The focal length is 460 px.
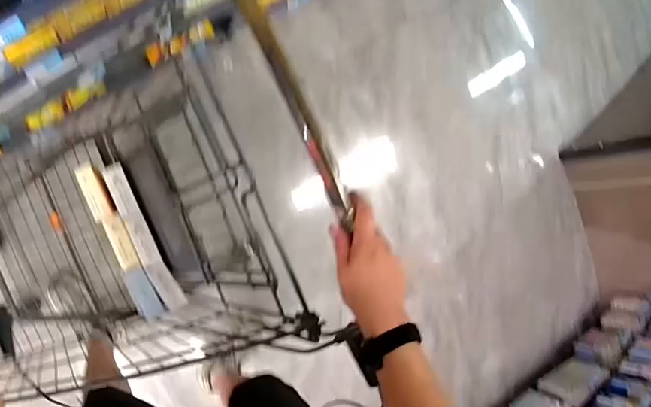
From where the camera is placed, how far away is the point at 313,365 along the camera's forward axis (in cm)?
148.0

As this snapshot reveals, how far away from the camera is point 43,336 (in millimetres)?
806

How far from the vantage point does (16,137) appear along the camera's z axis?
1.069 meters

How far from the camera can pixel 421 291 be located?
1703mm

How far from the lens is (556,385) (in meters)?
1.840

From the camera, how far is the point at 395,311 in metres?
0.498

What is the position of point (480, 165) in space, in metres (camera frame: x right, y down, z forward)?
(0.639, -0.147, 1.802)

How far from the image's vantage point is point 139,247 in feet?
2.559

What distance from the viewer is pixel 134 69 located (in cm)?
116.7

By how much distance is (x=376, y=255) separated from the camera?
1.759ft
